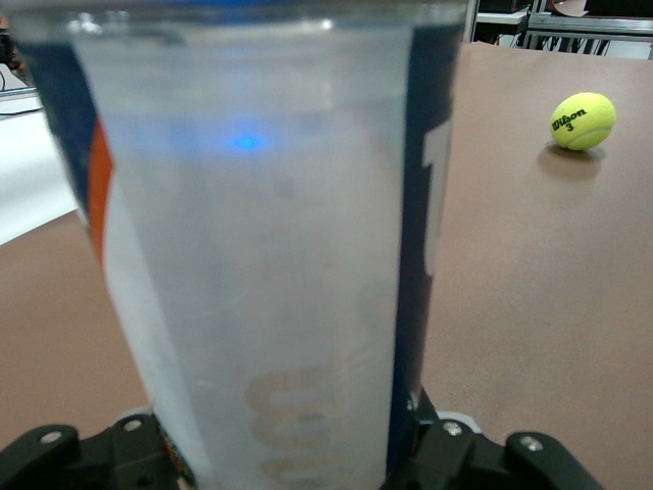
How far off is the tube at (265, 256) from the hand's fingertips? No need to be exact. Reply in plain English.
Distance from the claw tips to the tube at (265, 256) is estimated at 11 cm.
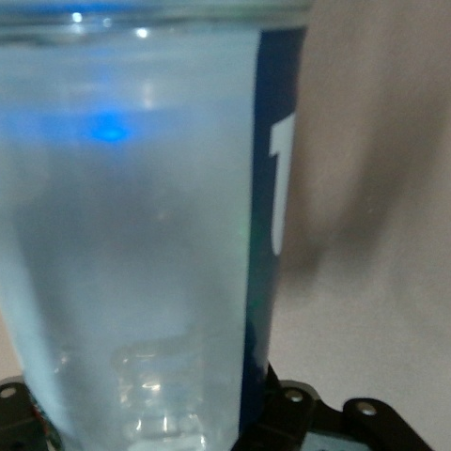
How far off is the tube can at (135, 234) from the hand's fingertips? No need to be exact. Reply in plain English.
Distance from the claw tips to the tube can at (135, 234) is estimated at 8 cm.
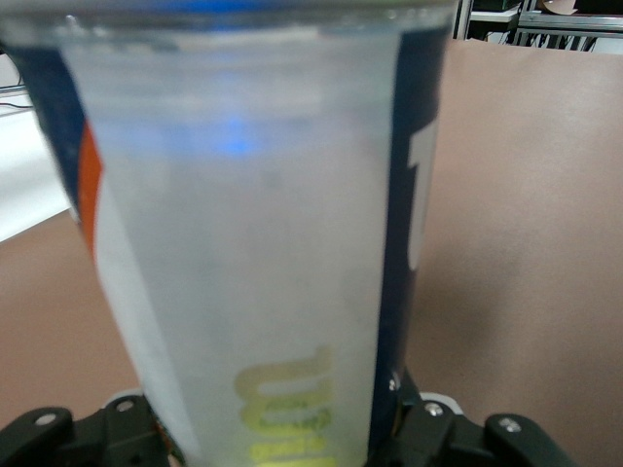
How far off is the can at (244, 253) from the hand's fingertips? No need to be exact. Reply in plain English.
Distance from the claw tips to the can at (244, 253) is estimated at 11 cm.
